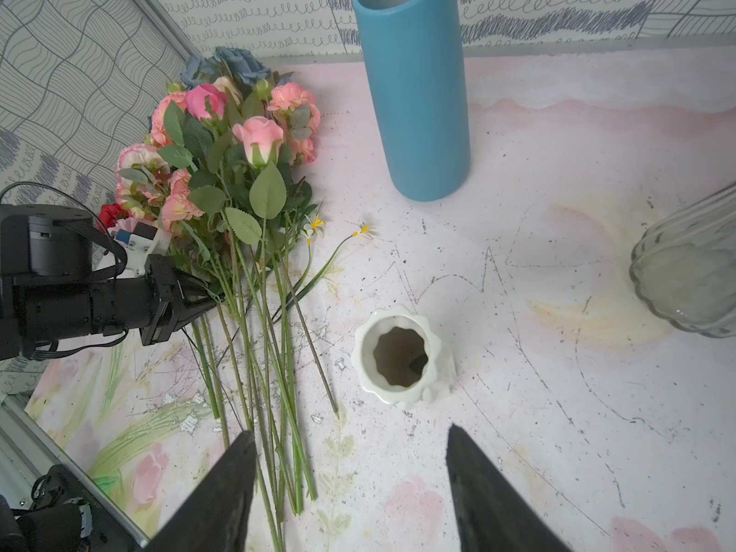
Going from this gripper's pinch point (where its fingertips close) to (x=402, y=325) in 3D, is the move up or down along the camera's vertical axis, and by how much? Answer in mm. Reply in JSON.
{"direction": "up", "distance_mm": 22}

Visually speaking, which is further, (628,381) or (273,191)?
(273,191)

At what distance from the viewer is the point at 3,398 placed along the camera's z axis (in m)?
0.514

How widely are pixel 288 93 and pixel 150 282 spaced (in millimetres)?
292

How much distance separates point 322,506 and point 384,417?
0.352 feet

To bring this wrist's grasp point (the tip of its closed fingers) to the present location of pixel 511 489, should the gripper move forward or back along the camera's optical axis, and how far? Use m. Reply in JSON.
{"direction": "back", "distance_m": 0.023}

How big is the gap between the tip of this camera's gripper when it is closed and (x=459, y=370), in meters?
0.259

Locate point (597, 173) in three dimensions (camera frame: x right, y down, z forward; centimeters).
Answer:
(24.8, -10.5, 35.3)

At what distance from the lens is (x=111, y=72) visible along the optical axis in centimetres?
55.1

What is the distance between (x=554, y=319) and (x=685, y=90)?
10.93 inches

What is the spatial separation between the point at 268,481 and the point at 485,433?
0.242 m

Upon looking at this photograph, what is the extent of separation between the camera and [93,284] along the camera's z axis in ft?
0.965

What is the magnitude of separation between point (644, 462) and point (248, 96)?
1.952 ft

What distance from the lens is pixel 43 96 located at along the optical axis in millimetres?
472

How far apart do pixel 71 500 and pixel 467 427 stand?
523 mm

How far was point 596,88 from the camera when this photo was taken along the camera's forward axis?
0.382m

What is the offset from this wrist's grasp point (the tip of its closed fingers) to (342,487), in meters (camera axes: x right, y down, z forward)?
(-0.021, 0.158, 0.232)

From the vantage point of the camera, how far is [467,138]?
34.1 centimetres

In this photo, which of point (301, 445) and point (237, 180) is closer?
point (301, 445)

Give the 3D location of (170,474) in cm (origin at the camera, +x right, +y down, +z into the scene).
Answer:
(-25.5, 23.9, 38.5)

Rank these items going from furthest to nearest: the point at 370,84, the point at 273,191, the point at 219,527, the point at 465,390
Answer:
the point at 273,191
the point at 465,390
the point at 370,84
the point at 219,527

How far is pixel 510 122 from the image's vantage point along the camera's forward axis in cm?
40.0

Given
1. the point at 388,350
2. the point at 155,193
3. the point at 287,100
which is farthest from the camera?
the point at 155,193

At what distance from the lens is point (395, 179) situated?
0.379 metres

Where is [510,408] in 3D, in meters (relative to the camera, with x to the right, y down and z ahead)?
(0.136, 0.118, 0.309)

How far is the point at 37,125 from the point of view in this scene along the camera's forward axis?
0.472 metres

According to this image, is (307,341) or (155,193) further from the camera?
(155,193)
